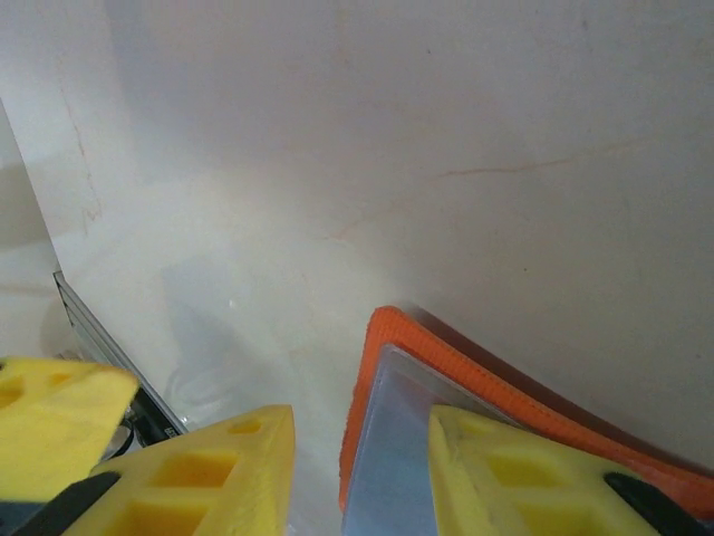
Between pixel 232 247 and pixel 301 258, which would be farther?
pixel 232 247

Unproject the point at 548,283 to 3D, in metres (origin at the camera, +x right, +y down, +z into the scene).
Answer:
(0.037, 0.003, 0.083)

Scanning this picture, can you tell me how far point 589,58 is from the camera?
0.066 m

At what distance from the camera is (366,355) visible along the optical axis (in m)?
0.120

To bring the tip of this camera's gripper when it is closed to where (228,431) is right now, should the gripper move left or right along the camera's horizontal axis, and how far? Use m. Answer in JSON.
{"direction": "left", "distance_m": 0.024}

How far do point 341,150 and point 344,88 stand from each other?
0.015m

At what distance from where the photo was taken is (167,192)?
0.644ft

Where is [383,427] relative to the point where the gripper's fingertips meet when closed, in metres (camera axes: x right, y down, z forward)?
(0.007, 0.010, 0.028)

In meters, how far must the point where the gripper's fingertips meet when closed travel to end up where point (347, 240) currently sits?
0.049

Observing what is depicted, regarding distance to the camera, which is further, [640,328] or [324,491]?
[324,491]

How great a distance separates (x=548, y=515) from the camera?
0.059 metres

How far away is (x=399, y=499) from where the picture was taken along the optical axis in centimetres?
12.6

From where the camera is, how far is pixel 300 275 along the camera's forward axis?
0.468 feet

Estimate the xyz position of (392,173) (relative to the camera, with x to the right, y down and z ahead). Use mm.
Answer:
(9, -22, 101)

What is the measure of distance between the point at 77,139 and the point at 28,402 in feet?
0.656

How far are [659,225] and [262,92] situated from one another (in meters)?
0.102

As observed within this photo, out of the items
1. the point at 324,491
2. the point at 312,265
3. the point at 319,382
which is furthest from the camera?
the point at 324,491

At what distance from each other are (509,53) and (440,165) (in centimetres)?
2.5

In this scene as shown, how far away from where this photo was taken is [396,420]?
116 mm

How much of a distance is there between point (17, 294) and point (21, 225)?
86mm

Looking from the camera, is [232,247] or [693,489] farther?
[232,247]

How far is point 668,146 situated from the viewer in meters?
0.063

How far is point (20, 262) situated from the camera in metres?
0.496

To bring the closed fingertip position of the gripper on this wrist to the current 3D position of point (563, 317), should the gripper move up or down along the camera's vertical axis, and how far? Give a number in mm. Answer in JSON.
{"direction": "up", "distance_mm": 24}

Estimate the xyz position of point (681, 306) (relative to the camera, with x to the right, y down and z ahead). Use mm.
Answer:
(52, 6, 69)

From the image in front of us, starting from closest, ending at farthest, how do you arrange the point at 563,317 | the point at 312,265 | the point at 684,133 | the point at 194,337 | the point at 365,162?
the point at 684,133 < the point at 563,317 < the point at 365,162 < the point at 312,265 < the point at 194,337

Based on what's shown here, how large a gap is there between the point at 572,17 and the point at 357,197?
60 millimetres
